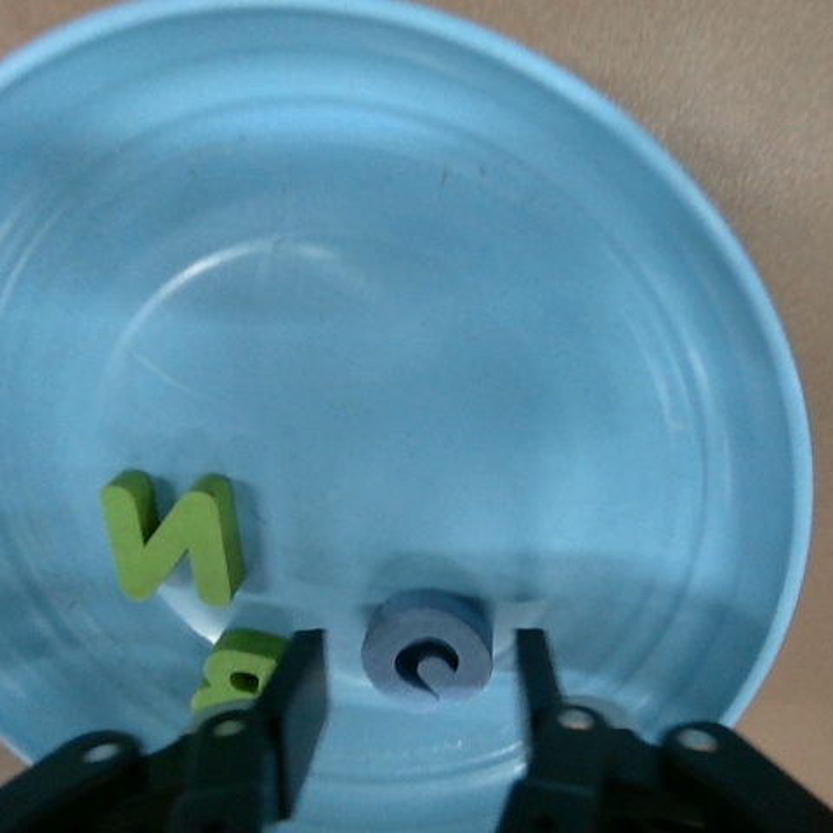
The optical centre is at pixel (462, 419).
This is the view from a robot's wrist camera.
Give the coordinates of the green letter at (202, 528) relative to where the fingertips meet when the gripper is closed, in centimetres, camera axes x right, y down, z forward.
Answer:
(-4.9, -3.5, -1.0)
